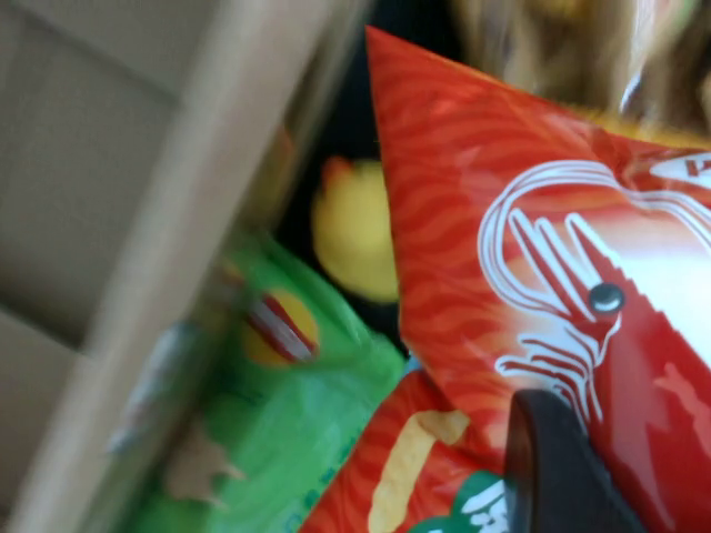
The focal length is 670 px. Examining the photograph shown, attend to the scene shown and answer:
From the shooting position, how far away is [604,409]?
4.37 inches

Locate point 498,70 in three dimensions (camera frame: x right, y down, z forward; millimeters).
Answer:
(59, -82, 271)

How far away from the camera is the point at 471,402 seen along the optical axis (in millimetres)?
123

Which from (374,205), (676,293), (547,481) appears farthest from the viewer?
(374,205)

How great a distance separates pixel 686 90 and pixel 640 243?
0.592 feet

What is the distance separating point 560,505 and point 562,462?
0.010 meters

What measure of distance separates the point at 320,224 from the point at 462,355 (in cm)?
18.5

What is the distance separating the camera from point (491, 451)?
4.73 inches

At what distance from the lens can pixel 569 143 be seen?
0.122 meters

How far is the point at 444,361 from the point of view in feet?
0.414

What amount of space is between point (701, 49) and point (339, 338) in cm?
18.3

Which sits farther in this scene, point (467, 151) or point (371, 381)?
point (371, 381)

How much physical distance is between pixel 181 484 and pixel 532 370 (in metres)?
0.228

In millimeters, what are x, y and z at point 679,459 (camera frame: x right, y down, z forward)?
(50, 28, 104)

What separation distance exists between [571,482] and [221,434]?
239 mm

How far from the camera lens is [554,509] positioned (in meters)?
0.077

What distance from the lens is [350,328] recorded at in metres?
0.296

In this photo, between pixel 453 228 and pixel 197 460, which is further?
pixel 197 460

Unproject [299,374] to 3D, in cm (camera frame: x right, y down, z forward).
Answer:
(-2.3, 4.4, 29.7)

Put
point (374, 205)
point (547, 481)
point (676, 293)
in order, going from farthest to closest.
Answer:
point (374, 205)
point (676, 293)
point (547, 481)

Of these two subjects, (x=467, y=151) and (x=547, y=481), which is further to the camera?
(x=467, y=151)

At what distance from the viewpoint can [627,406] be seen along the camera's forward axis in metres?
0.109

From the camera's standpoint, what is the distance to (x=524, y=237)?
0.121 m
